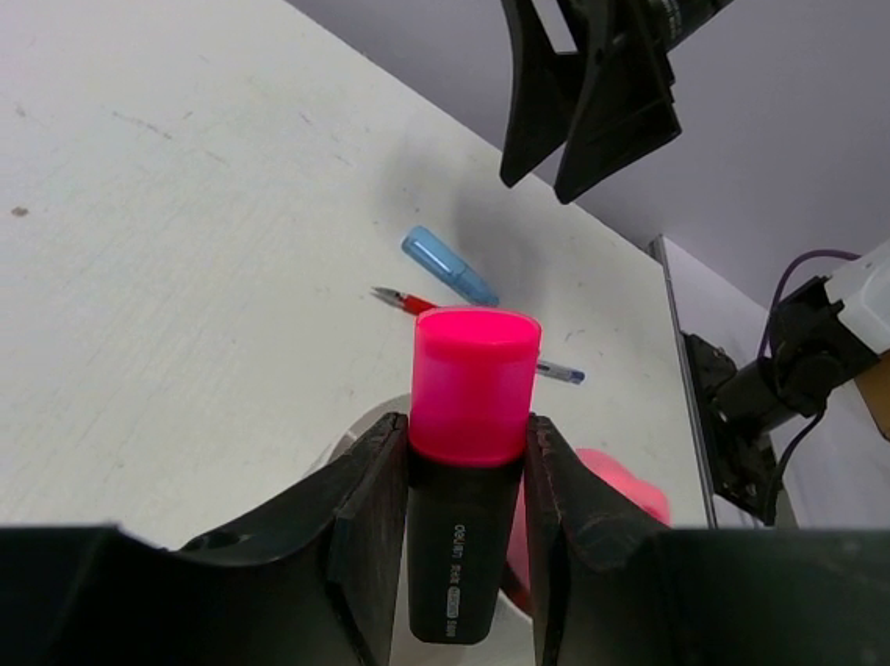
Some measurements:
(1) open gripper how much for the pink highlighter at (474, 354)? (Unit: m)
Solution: around 0.025 metres
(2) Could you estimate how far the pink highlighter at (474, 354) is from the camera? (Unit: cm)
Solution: around 12.3 centimetres
